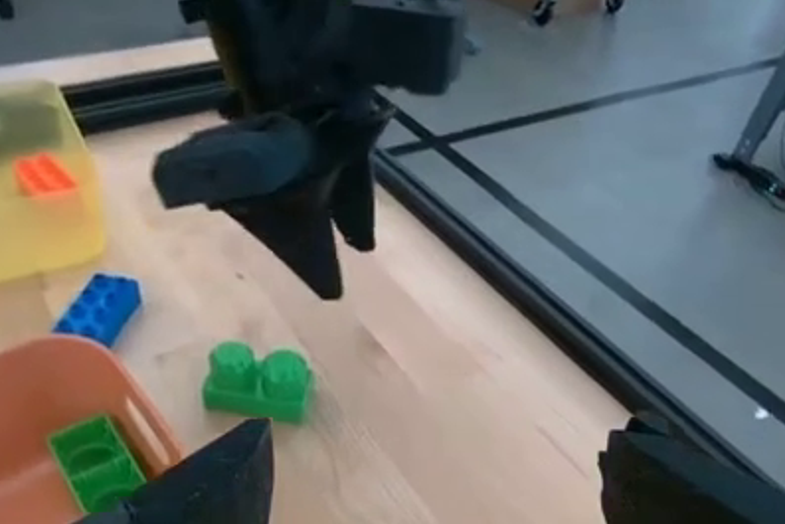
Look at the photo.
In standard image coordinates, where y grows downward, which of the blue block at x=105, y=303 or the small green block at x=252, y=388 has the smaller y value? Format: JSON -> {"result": "the blue block"}
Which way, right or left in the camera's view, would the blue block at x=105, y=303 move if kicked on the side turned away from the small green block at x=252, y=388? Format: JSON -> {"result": "right"}
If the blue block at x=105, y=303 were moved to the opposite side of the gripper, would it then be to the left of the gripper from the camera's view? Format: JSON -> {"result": "no"}
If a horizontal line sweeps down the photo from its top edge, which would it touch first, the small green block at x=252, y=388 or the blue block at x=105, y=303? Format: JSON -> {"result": "the blue block"}
